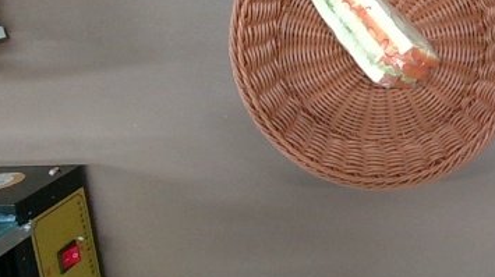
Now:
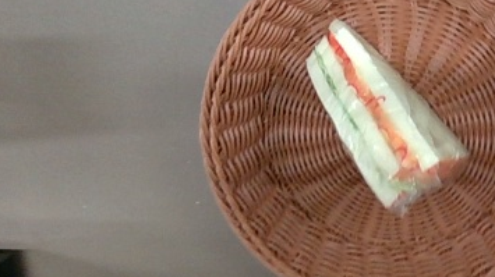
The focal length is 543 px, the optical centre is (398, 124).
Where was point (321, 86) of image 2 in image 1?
[322, 7]
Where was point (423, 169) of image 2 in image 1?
[401, 53]
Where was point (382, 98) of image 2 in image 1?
[369, 7]
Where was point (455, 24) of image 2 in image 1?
out of view
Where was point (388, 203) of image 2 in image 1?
[377, 79]
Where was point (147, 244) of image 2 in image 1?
[187, 153]
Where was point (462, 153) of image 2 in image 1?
[433, 54]
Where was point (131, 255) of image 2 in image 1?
[175, 164]
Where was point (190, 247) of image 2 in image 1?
[222, 154]
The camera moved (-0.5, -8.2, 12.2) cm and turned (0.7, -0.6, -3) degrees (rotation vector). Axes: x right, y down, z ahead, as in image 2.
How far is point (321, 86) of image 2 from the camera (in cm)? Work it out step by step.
Same point in image 1: (322, 7)
Lens distortion: small
Corrected for the turn = (322, 7) rotated by (-0.7, 0.6, 3) degrees = (334, 10)
Parallax in y = 10 - 86 = -76 px
Pixels from centre = 10 - 124 = -114 px
Depth = (focal length * move down - pixels from centre * move ahead) / parallax = (543 * (-8.2) - (-114) * 12.2) / (-76) = (-4452.6 - (-1390.8)) / (-76) = -3061.8 / (-76) = 40.3 cm
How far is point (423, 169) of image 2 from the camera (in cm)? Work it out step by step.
Same point in image 1: (401, 53)
Lens distortion: small
Corrected for the turn = (401, 53) rotated by (-0.7, 0.6, 3) degrees = (410, 60)
Parallax in y = 60 - 169 = -109 px
Pixels from centre = 60 - 124 = -64 px
Depth = (focal length * move down - pixels from centre * move ahead) / parallax = (543 * (-8.2) - (-64) * 12.2) / (-109) = (-4452.6 - (-780.8)) / (-109) = -3671.8 / (-109) = 33.7 cm
